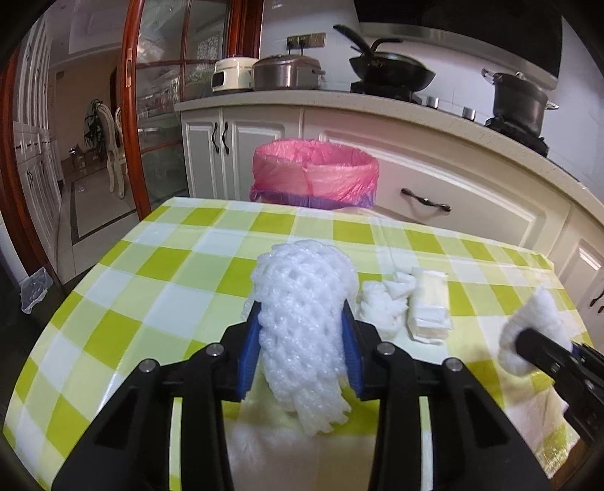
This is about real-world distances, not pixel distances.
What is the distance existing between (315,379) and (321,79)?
4.251ft

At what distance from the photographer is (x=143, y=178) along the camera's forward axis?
1008 millimetres

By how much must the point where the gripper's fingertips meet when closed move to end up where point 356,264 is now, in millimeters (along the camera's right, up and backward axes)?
(64, 17, -133)

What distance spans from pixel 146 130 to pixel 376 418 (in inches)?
55.53

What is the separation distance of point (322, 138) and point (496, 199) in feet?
1.520

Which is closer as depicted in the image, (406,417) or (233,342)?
(406,417)

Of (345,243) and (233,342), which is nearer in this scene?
(233,342)

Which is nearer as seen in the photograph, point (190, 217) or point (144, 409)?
point (144, 409)

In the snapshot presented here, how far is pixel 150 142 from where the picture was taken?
3.223ft

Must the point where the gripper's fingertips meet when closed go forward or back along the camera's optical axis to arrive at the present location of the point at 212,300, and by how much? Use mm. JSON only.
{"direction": "forward", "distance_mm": 76}

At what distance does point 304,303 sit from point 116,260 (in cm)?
28.1

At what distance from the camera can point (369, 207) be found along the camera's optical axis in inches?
15.30

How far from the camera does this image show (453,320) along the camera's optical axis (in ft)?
0.638

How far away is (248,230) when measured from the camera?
0.307 metres

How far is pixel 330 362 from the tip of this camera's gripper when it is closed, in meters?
0.040

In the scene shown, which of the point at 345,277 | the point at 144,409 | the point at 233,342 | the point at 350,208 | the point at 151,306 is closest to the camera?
the point at 144,409

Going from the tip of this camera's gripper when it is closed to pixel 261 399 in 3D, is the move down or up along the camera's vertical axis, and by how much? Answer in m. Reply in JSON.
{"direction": "down", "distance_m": 0.069}

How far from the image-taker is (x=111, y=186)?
190.2 cm

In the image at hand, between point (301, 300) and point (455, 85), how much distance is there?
1103 mm

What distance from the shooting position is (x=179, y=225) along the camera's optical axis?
31.0 cm

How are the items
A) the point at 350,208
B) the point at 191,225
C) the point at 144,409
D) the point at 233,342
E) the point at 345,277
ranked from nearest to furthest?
the point at 144,409 < the point at 233,342 < the point at 345,277 < the point at 191,225 < the point at 350,208

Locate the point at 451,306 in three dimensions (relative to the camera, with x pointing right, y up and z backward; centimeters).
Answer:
(16.4, -6.3, -21.0)

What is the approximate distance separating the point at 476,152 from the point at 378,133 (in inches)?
9.13

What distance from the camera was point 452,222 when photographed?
1.508 ft

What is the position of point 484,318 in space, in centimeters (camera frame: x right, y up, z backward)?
(20.5, -7.9, -19.3)

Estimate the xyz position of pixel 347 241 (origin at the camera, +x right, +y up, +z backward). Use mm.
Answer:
(60, 10, -300)

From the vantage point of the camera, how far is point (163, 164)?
1.120 m
